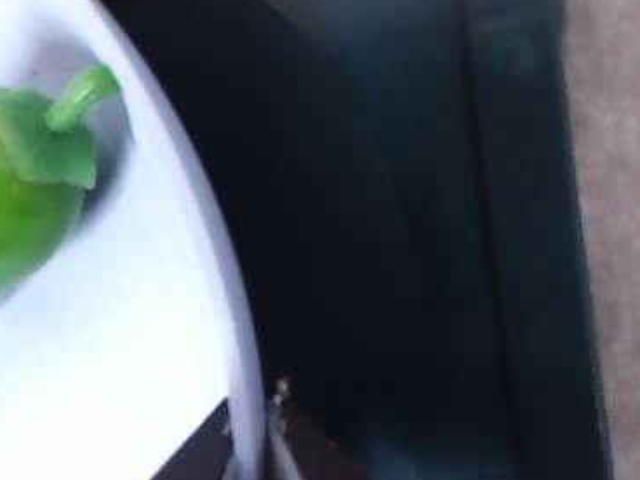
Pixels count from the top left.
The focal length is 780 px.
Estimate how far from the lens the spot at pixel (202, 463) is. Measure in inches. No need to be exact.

Approximately 4 inches

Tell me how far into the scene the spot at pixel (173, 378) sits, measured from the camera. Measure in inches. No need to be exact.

Approximately 6 inches

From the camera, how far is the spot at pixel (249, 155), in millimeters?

Approximately 144 millimeters

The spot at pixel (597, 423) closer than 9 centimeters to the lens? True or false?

False

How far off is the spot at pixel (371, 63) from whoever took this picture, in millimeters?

Approximately 131 millimeters

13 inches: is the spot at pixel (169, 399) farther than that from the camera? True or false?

False

